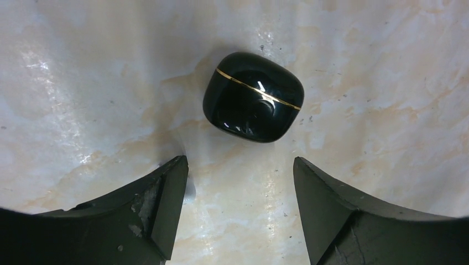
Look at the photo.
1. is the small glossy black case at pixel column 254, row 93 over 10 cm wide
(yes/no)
No.
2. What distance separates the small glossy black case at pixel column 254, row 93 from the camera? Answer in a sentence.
From where the picture was taken, the small glossy black case at pixel column 254, row 93 is about 0.119 m away.
